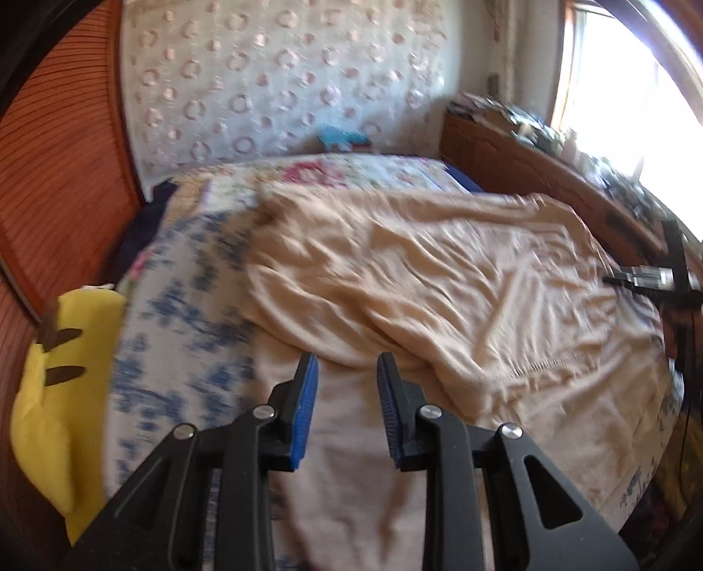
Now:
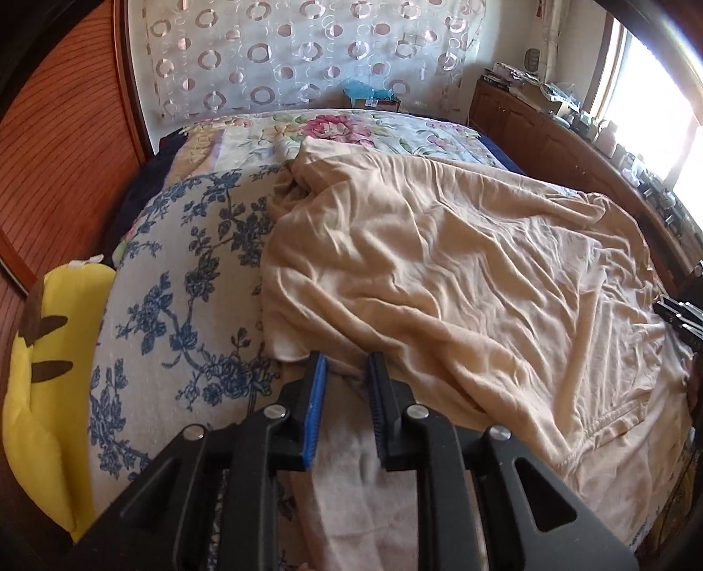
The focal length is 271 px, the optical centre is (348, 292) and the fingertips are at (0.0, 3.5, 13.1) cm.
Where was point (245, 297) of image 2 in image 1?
[236, 288]
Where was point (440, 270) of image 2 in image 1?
[366, 261]
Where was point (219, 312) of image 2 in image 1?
[219, 301]
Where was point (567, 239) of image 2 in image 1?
[490, 233]
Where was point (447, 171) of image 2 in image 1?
[379, 197]
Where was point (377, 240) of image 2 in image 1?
[321, 245]
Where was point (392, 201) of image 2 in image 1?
[330, 219]
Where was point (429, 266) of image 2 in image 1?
[359, 259]
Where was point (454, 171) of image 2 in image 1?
[386, 196]
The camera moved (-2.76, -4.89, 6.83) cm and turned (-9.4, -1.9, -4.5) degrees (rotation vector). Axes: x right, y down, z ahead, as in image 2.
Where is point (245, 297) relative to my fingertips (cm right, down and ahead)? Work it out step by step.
Same point in image 1: (236, 288)
Lens distortion: small
Without the rotation = (236, 288) rotated by (9.4, 1.9, 4.5) degrees = (247, 235)
Disparity in y = 235 - 297 = -62 px
Pixels from centre = 235 - 292 = -57 px
Depth = (focal length × move down - pixels from centre × move ahead) / disparity = (271 × (-4.89) - (-57) × 6.83) / (-62) = (-1325.19 - (-389.31)) / (-62) = -935.88 / (-62) = 15.1 cm
Right of the camera ≈ -6.1 cm
Down from the camera ≈ 0.3 cm
Offset = (right, down, depth) - fingertips = (-6.1, 0.3, 15.1) - (0.0, 3.5, 13.1) = (-6.1, -3.2, 2.0) cm
Between the fingers? no
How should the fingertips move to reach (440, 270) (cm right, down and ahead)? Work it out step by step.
Same point in image 1: (366, 261)
Lens distortion: small
Without the rotation = (366, 261) rotated by (9.4, 1.9, 4.5) degrees = (380, 217)
Disparity in x = 380 - 440 = -60 px
Pixels from centre = 380 - 348 = 32 px
Depth = (focal length × move right - pixels from centre × move ahead) / disparity = (271 × (-2.76) - 32 × 6.83) / (-60) = (-747.96 - 218.56) / (-60) = -966.52 / (-60) = 16.1 cm
Right of the camera ≈ 5.7 cm
Down from the camera ≈ -1.4 cm
Offset = (right, down, depth) - fingertips = (5.7, -1.4, 16.1) - (0.0, 3.5, 13.1) = (5.7, -4.9, 3.0) cm
Between the fingers? no
